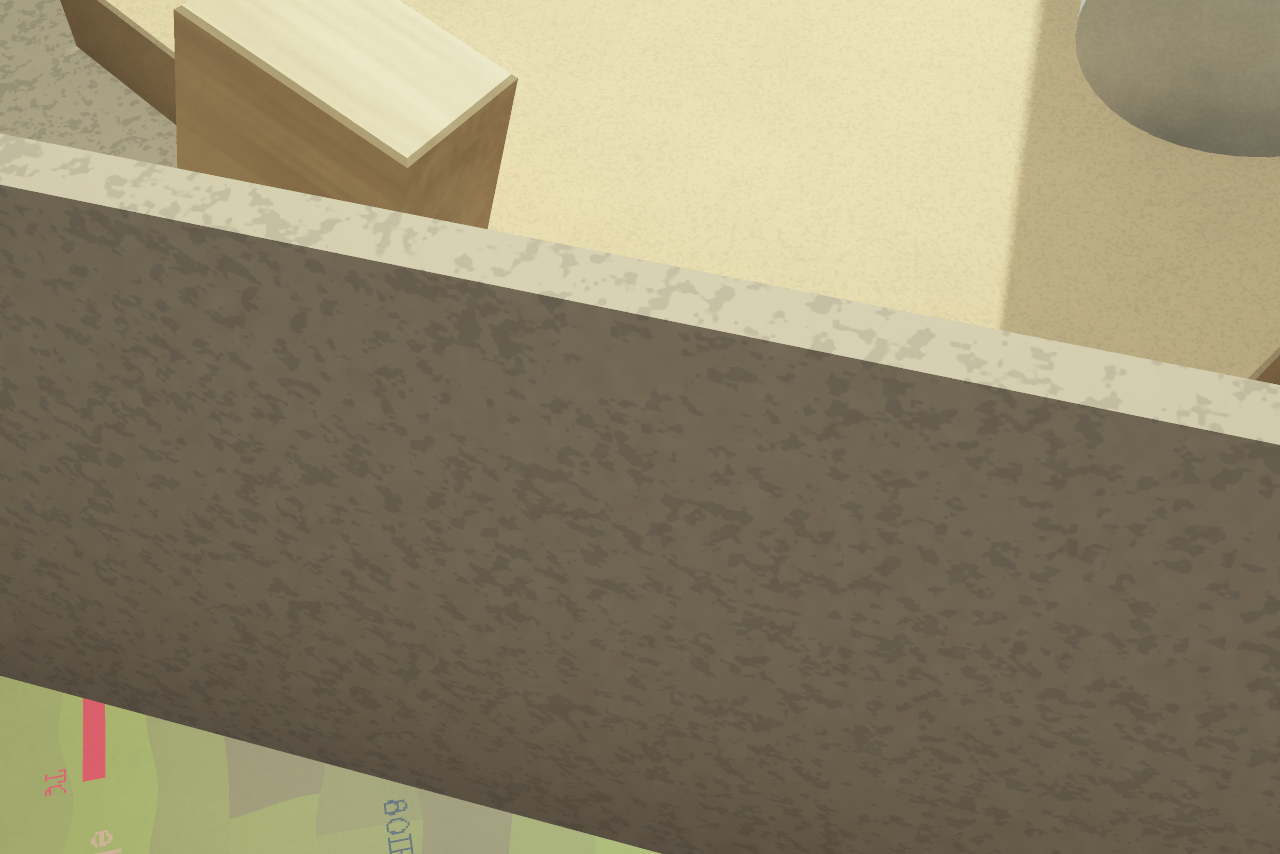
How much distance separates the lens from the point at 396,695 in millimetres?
231

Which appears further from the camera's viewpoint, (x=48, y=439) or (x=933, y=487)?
(x=48, y=439)

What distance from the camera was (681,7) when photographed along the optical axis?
1.084ft

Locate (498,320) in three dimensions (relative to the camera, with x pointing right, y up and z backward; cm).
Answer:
(-1.4, 1.0, -16.0)

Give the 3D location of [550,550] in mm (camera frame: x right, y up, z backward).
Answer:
(-10, -14, -190)

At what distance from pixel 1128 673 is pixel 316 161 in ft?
0.47

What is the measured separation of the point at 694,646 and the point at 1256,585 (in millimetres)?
67

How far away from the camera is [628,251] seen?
0.945 ft

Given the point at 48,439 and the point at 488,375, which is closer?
the point at 488,375

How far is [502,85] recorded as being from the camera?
0.25m

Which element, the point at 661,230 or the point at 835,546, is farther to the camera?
the point at 661,230

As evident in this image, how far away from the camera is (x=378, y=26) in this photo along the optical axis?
0.825 ft

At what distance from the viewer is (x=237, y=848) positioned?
0.25 meters

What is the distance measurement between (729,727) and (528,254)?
0.259ft

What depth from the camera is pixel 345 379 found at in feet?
0.57

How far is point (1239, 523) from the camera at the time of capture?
151mm

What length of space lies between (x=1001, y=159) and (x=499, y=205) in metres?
0.09
